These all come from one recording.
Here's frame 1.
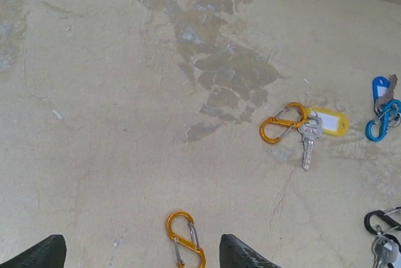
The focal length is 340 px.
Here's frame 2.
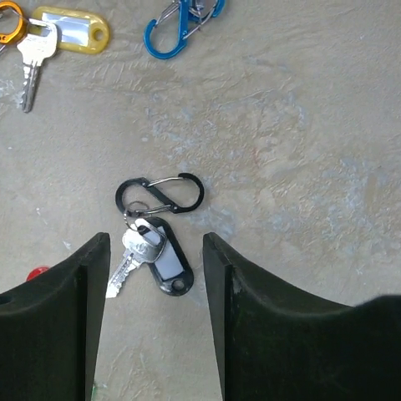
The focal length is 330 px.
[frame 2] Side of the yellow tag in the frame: left.
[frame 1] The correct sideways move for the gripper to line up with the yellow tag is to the right.
